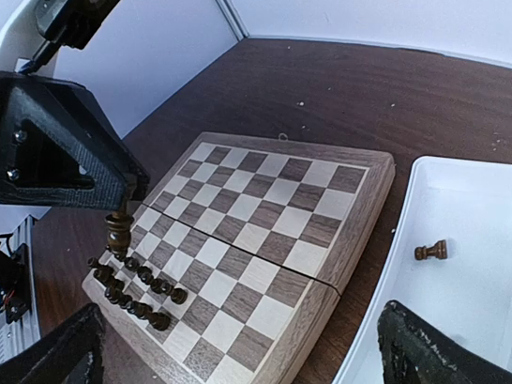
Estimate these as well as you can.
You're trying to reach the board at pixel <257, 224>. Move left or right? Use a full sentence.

The board at pixel <257, 224> is positioned to the gripper's right.

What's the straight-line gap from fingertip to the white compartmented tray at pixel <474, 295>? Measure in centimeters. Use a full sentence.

Distance from the claw tips to the white compartmented tray at pixel <474, 295> is estimated at 20.3 cm.

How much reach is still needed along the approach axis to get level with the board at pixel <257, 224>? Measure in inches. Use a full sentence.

Looking down the gripper's axis, the fingertips are behind the board at pixel <257, 224> by 7.6 in.

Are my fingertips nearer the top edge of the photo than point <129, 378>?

Yes.

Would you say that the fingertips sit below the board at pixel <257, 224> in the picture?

Yes.

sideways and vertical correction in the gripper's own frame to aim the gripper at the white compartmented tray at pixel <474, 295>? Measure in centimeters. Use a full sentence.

To line the gripper up with the white compartmented tray at pixel <474, 295> in its own frame, it should move 17.7 cm right and 8.1 cm down.

